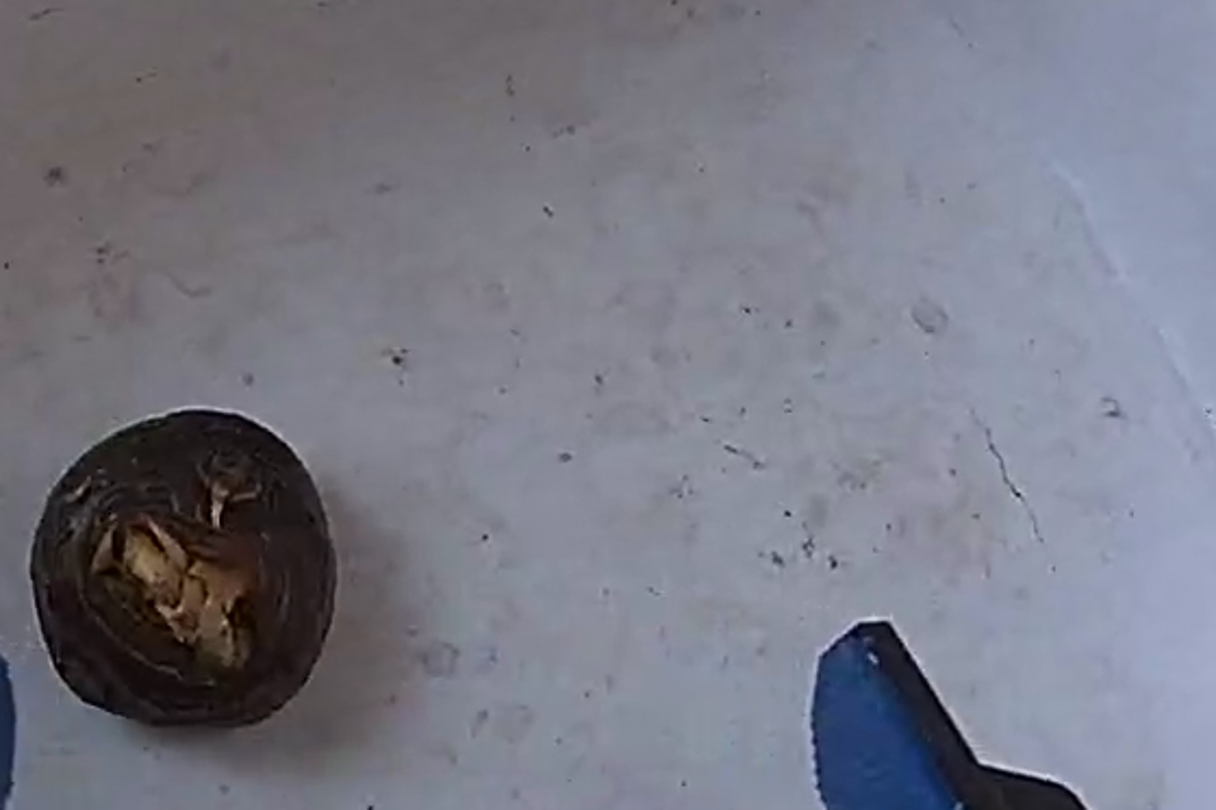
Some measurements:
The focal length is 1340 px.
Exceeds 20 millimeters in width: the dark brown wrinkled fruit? Yes
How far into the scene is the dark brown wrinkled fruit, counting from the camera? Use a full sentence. The camera's distance to the dark brown wrinkled fruit comes out to 160 millimeters.
